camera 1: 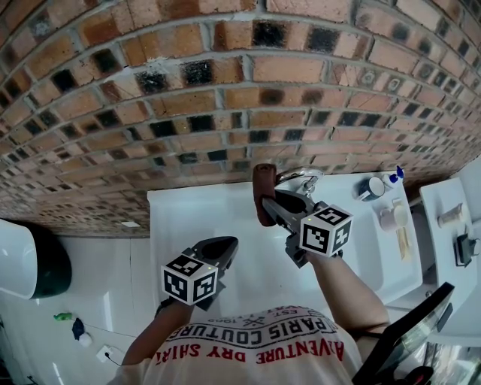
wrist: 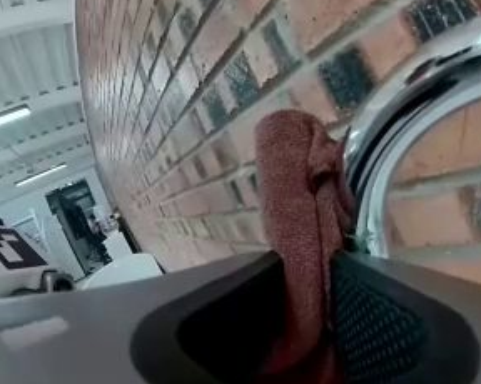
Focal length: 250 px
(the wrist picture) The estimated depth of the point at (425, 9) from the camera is 9 cm.
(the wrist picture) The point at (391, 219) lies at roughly 18 cm from the camera.
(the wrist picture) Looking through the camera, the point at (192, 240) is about 76 cm away.
